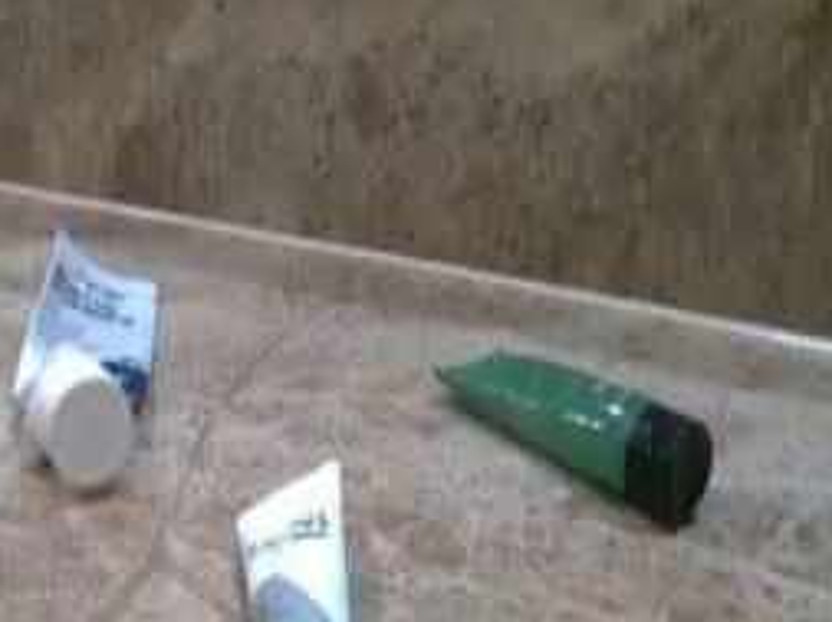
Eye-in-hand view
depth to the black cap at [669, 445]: 33cm
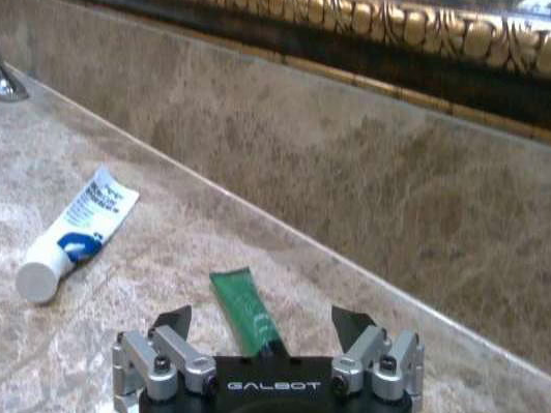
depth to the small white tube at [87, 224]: 32cm
